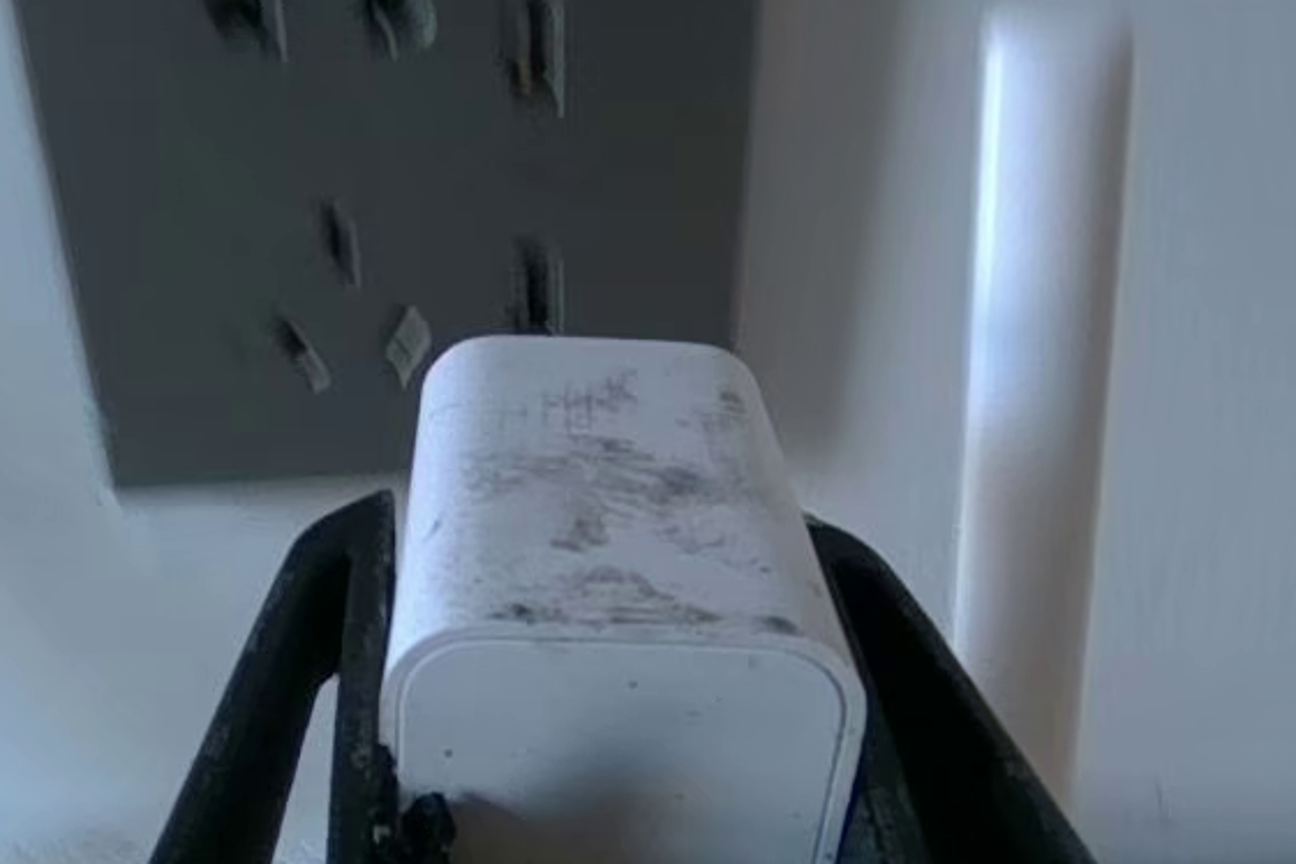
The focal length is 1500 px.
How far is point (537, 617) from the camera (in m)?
0.090
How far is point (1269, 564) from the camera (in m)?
0.242
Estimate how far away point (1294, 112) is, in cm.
19.8
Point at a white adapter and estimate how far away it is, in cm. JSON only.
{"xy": [622, 687], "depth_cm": 9.0}
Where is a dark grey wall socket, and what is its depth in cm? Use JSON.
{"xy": [386, 5], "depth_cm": 17.4}
